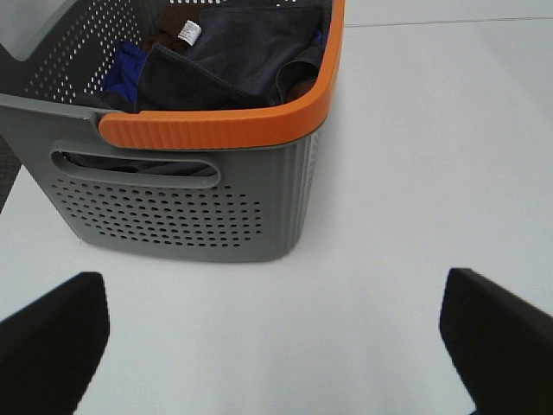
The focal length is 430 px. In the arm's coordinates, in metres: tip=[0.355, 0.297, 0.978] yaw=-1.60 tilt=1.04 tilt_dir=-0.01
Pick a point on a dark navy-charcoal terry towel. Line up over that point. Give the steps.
Dark navy-charcoal terry towel: at (246, 56)
Where the gripper would land: below the image
Error right in the image ~ -0.036 m
Error up in the image ~ 0.398 m
Image right, in the arm's axes = (cos(yaw), sin(yaw)) = (cos(-1.60), sin(-1.60)) = (-0.029, -1.000)
Image up, in the arm's axes = (-sin(yaw), cos(yaw)) = (1.000, -0.029)
Move = error right * image right + error up * image up = -0.036 * (-0.029, -1.000) + 0.398 * (1.000, -0.029) = (0.399, 0.024) m
New position = tip + move = (0.355, 0.297) + (0.399, 0.024) = (0.754, 0.321) m
Distance to move = sqrt(0.399**2 + 0.024**2) = 0.400 m
Already lined up (within 0.02 m)? 0.400 >= 0.02, so no
